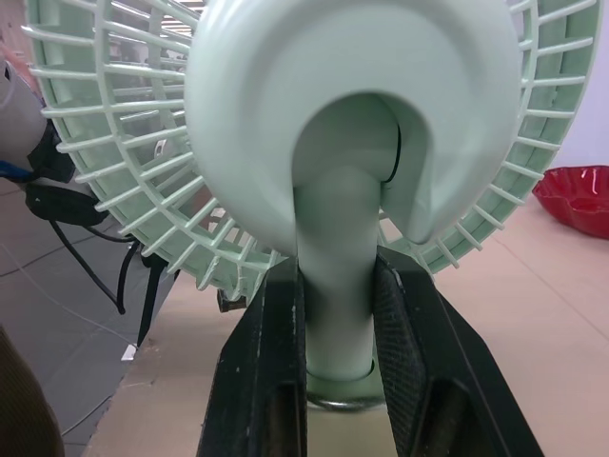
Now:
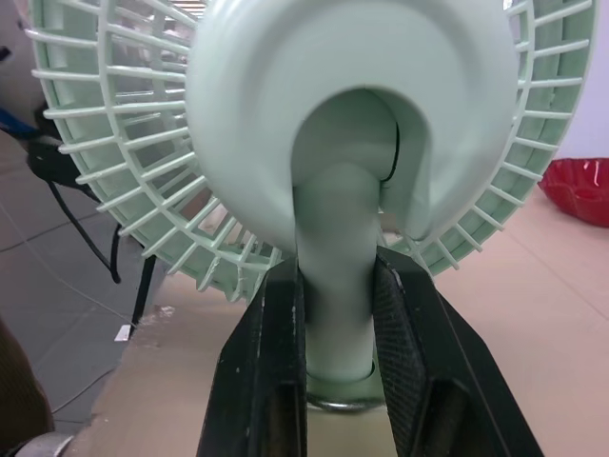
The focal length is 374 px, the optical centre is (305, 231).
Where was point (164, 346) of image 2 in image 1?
[158, 378]
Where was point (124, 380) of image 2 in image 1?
[118, 416]
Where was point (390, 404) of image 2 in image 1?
on the gripper
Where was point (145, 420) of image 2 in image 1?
out of view
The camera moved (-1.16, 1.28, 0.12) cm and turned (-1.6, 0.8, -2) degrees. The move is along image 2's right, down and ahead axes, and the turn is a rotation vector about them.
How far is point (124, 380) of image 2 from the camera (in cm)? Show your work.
Match in image 1: (118, 416)
Lens distortion: small
With the camera's turn undone = (118, 416) rotated by (1.6, -0.8, 2) degrees = (108, 398)
Disparity in y = 398 - 380 = 18 px
Pixels from centre = 398 - 231 = 167 px
Depth = (focal length * move down - pixels from centre * move ahead) / disparity = (374 * 1.28 - 167 * 0.12) / 18 = (478.72 - 20.04) / 18 = 458.68 / 18 = 25.5 cm
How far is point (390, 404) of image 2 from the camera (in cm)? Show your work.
Match in image 1: it moves with the camera, so can't triangulate
Depth by eye ≈ 7.3 cm
